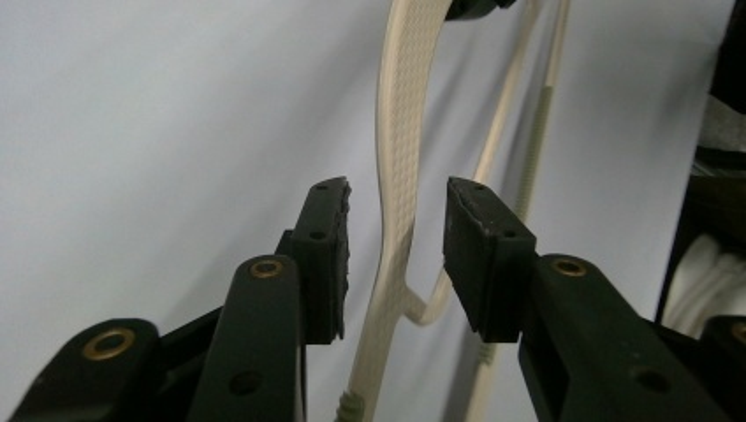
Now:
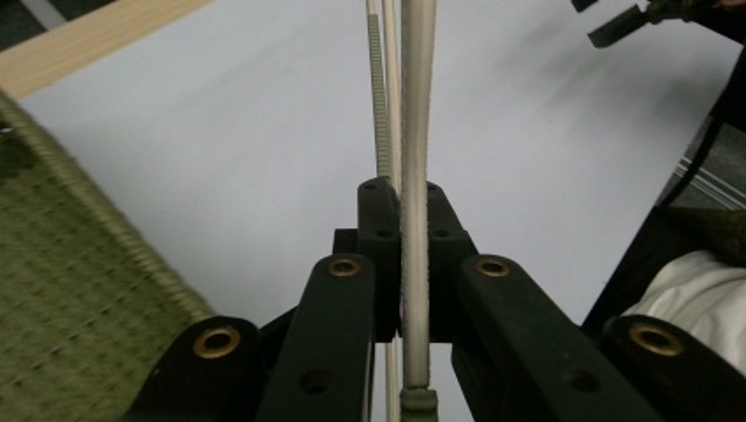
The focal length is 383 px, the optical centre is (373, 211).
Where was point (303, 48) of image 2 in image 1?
out of view
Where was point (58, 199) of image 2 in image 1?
out of view
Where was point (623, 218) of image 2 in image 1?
[650, 230]
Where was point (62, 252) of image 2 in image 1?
out of view
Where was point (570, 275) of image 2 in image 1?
hidden
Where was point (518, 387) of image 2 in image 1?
on the gripper
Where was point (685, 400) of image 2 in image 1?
on the gripper
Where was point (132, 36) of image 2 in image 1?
out of view
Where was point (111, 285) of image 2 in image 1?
out of view
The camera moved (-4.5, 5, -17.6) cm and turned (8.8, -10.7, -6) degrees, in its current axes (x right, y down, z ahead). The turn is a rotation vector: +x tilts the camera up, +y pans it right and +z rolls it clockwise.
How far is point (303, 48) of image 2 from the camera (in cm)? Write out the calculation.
In image 1: out of view, so can't triangulate
Depth: about 41.0 cm
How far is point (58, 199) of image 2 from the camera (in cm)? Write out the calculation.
In image 1: out of view, so can't triangulate
Depth: about 30.2 cm
